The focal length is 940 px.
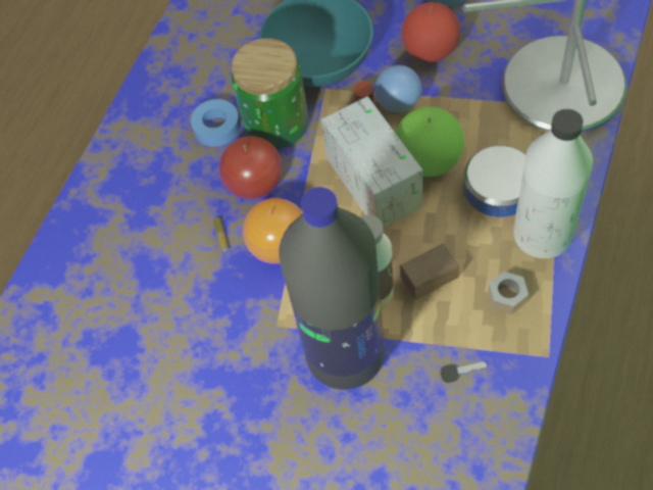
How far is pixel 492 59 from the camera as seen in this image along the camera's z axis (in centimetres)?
123.3

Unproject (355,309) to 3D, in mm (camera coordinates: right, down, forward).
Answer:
(27, 60, 863)

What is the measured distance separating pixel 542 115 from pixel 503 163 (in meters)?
0.103

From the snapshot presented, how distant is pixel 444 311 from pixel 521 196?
0.509 feet

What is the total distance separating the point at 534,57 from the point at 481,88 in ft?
0.258

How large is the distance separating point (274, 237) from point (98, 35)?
1.567 meters

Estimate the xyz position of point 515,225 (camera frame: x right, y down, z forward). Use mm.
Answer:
(217, -23, 1077)

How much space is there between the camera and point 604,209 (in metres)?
2.039

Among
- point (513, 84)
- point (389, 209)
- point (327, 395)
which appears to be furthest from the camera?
point (513, 84)

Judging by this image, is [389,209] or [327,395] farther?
[389,209]

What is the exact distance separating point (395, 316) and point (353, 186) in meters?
0.168

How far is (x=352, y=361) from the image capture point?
95.8cm

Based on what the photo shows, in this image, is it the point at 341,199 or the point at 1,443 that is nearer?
the point at 1,443

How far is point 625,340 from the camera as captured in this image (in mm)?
1885

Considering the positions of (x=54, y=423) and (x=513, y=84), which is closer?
(x=54, y=423)

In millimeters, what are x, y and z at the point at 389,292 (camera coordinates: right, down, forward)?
(70, 53, 1053)

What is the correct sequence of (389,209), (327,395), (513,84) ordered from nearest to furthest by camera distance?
(327,395), (389,209), (513,84)

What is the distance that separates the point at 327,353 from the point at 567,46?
0.489 m

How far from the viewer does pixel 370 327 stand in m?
0.918

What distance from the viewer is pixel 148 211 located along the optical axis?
1.160 metres

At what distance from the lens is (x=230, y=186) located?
111.8cm

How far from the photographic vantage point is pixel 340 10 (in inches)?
49.26

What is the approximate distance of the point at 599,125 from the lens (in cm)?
115.5
